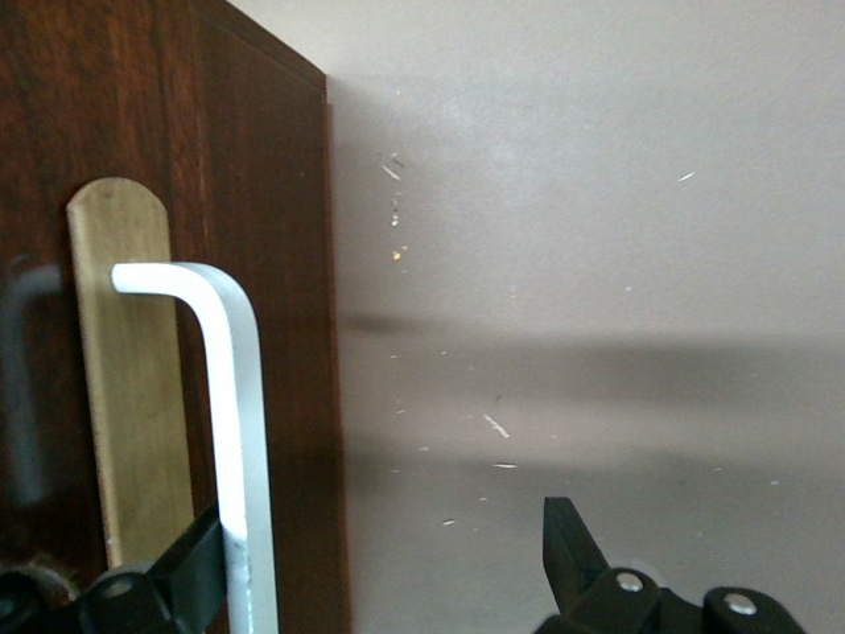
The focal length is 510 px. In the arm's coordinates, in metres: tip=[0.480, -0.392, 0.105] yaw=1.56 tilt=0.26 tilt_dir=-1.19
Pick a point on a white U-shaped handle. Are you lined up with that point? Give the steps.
White U-shaped handle: at (218, 300)
Spot straight below the gripper: (458, 400)
Gap right in the picture ≈ -0.031 m
Gap up in the picture ≈ 0.075 m
Picture right, in the arm's axes = (cos(yaw), sin(yaw)) = (cos(1.56), sin(1.56)) = (0.011, 1.000)
Picture up, in the arm's axes = (-sin(yaw), cos(yaw)) = (-1.000, 0.011)
Move = gap right * picture right + gap up * picture up = -0.031 * (0.011, 1.000) + 0.075 * (-1.000, 0.011) = (-0.075, -0.030) m
New position = tip + move = (0.480, -0.392) + (-0.075, -0.030) = (0.405, -0.422) m
Length of the move = sqrt((-0.075)^2 + (-0.030)^2) = 0.081 m
Lined up (within 0.02 m)? 0.081 >= 0.02, so no
